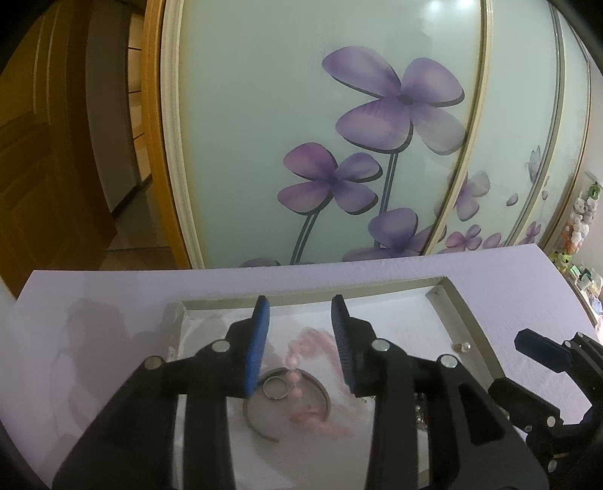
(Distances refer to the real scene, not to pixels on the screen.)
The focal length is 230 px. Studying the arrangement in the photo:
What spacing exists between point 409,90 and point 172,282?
0.621 m

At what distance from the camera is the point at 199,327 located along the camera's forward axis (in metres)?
0.194

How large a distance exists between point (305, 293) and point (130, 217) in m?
2.070

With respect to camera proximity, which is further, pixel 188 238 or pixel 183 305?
pixel 188 238

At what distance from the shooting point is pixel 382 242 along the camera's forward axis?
2.438ft

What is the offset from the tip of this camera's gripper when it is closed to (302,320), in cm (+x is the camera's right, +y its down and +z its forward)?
(0.2, 3.7, 8.3)

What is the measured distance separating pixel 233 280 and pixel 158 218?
178.8cm

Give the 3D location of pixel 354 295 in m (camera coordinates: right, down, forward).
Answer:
(0.054, 0.050, 0.226)

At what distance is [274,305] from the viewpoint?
212mm

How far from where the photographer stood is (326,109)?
0.447 metres

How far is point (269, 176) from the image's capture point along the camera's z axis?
536 millimetres

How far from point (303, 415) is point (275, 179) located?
49.9 centimetres

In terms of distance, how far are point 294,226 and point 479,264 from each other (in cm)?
47.2

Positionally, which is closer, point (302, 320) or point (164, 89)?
point (302, 320)

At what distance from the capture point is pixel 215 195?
1.772 feet

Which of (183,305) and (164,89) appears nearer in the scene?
(183,305)

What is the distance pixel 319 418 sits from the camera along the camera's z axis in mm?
143

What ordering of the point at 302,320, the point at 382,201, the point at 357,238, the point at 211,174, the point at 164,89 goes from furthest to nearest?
the point at 357,238 → the point at 382,201 → the point at 211,174 → the point at 164,89 → the point at 302,320

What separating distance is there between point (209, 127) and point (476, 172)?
87.6cm

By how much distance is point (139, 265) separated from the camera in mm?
1238

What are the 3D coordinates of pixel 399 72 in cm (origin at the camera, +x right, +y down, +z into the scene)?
(23.3, -41.0, 39.4)

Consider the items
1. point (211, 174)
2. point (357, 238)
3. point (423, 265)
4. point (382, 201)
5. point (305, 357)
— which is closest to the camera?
point (305, 357)

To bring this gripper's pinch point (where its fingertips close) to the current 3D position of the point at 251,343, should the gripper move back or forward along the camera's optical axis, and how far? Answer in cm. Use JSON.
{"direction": "back", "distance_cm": 5.0}

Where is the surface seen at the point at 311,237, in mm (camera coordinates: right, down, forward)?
(32, -24, 679)

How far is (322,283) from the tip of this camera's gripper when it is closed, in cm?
13.0

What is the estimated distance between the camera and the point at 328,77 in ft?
1.308

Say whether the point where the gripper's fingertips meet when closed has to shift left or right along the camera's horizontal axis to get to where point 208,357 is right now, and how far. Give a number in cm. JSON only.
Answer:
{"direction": "left", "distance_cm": 3.3}
